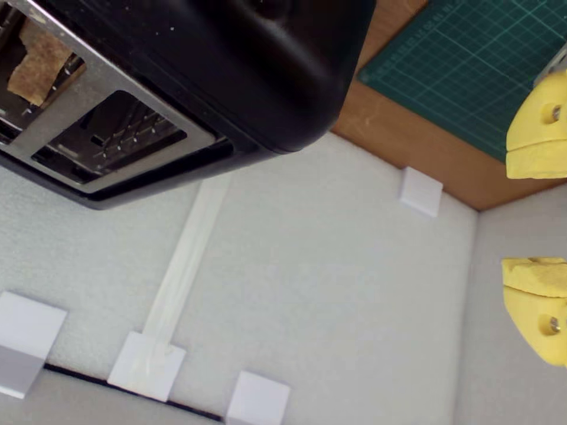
1. How far away does pixel (273, 373) sit from the point where this was shot in meters? Leave out the unit.
0.575
2. Work out how far pixel (283, 293) is from the camera's viewpoint. (in meters) Leave out the unit.
0.612
3. Please tell me the depth of pixel (237, 385) as seen from the camera. (in meters) Leave out the unit.
0.550
4. depth of pixel (80, 395)
(in meters) Leave out the unit.
0.472
5. How far off is pixel (436, 260) from whoever took this picture in meters? Leave out the unit.
0.739
6. Pixel (367, 170) is how far from the camera in meters? Leave out the unit.
0.725
